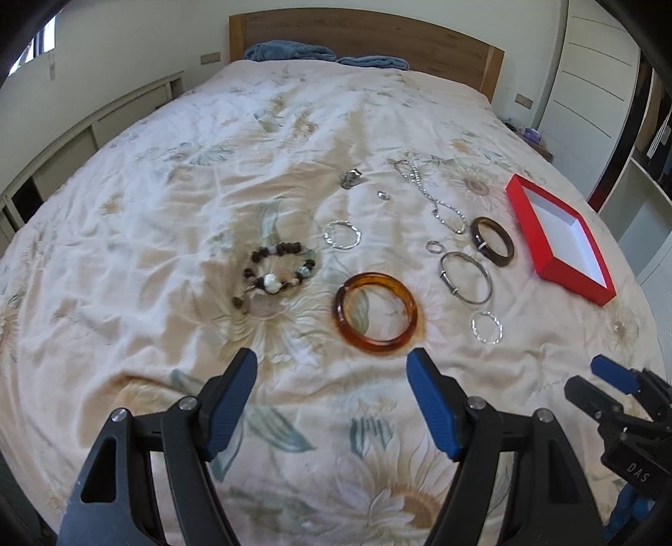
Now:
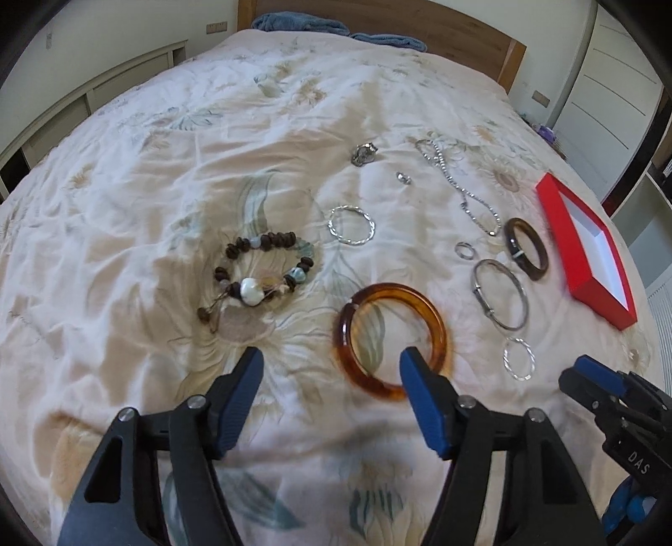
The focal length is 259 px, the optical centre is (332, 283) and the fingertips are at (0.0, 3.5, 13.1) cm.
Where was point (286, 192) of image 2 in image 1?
[292, 213]
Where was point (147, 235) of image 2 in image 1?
[187, 248]
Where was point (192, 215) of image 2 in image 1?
[224, 232]
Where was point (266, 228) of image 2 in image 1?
[279, 239]
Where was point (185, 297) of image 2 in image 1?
[224, 289]
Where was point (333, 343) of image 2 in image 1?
[331, 315]
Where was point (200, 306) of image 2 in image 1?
[234, 296]
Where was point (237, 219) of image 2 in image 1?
[257, 234]
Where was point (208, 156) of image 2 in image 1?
[228, 187]
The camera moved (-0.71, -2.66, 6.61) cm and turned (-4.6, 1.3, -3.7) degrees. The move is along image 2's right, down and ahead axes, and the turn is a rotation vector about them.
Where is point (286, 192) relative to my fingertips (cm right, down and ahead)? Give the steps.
Same point in image 1: (292, 213)
Lens distortion: small
Corrected for the turn = (292, 213) rotated by (4.6, -1.3, 3.7) degrees = (290, 187)
Shift in y = 187 − 192 = -5 px, too small to triangulate
Depth by eye ≈ 20.5 cm
Right of the camera ≈ -3.9 cm
Down from the camera ≈ -7.5 cm
From the fingertips = (right, down, depth) − fingertips = (-3.9, -7.5, 20.5) − (0.0, 3.5, 13.1) = (-3.9, -11.0, 7.4) cm
Between the fingers? no
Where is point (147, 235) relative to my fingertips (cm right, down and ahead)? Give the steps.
Same point in image 1: (187, 248)
Lens distortion: too large to triangulate
Depth by eye ≈ 15.6 cm
Right of the camera ≈ -14.0 cm
Down from the camera ≈ -3.6 cm
From the fingertips = (right, down, depth) − fingertips = (-14.0, -3.6, 15.6) − (0.0, 3.5, 13.1) = (-14.0, -7.1, 2.5) cm
Between the fingers? no
